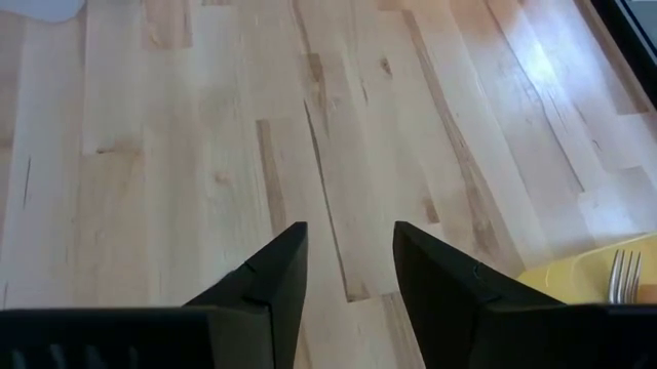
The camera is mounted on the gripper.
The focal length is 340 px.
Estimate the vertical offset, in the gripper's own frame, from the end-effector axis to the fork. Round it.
4 inches down
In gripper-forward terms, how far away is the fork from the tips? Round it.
~5 inches
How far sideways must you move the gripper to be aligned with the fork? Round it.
9 inches right
